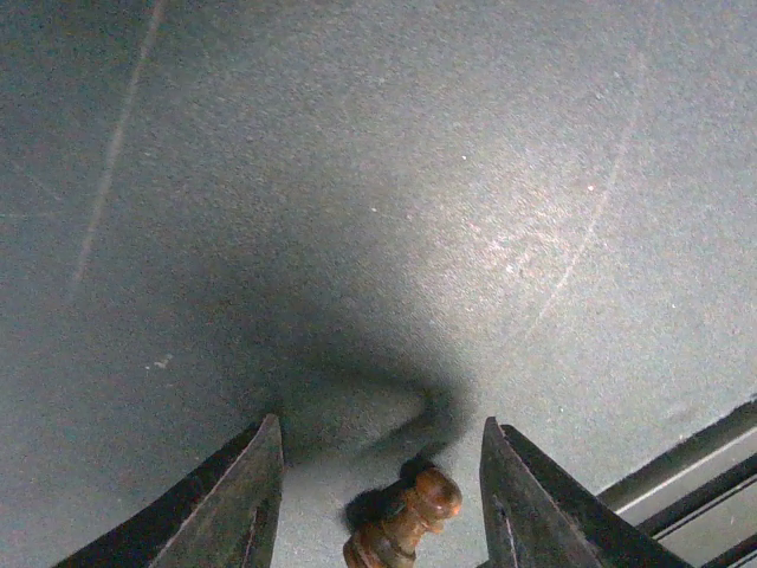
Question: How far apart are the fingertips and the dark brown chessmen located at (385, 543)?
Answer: 2.8 cm.

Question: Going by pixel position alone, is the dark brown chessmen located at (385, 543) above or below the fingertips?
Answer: Below.

